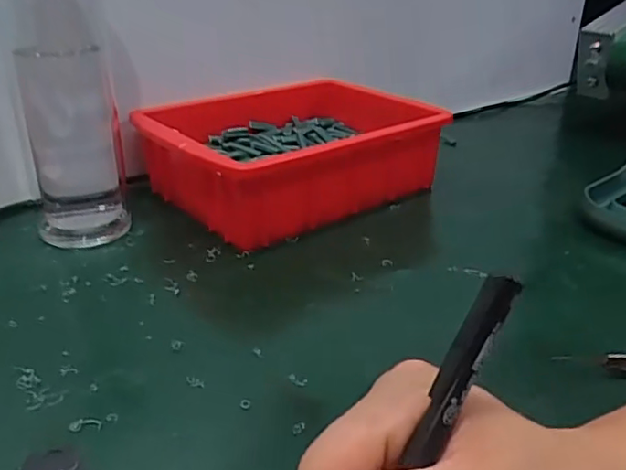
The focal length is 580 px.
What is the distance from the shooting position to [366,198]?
50.9 cm

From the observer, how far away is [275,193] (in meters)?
0.434

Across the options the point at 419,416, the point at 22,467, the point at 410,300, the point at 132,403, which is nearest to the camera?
the point at 419,416

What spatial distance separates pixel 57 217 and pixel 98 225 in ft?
0.099

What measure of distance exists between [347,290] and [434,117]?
0.202 meters

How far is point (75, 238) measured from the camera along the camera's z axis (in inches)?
17.39

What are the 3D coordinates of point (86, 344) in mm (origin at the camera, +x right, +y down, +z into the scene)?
(-130, 63, 331)

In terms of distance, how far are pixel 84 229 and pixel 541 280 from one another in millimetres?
341

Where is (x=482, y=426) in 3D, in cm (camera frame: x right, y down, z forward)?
(5.2, 5.9, 17.7)

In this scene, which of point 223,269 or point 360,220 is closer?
point 223,269

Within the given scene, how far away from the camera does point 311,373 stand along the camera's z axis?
1.015 ft

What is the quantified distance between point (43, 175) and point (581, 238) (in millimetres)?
433

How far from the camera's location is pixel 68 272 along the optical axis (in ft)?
1.303

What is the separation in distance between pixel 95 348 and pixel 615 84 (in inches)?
25.11

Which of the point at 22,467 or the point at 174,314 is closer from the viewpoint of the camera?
the point at 22,467

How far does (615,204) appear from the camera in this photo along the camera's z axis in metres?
0.478

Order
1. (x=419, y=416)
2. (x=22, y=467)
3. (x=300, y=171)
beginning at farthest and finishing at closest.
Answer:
(x=300, y=171)
(x=22, y=467)
(x=419, y=416)

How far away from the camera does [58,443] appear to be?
10.51 inches

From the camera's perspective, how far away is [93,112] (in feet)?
1.418

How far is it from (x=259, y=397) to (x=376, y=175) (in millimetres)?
253

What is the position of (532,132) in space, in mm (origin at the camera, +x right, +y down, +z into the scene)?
(306, -143, 804)

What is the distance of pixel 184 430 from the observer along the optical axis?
0.276m

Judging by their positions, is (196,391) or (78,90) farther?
(78,90)
